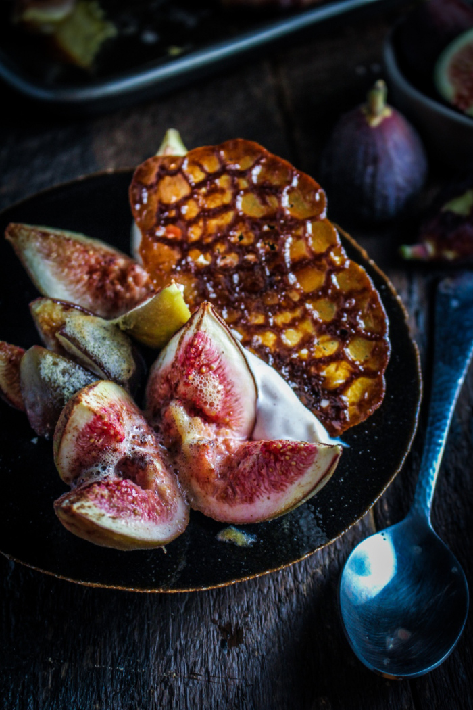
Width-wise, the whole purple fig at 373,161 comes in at 4.3 cm.
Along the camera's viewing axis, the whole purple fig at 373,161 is 35.5 cm out.
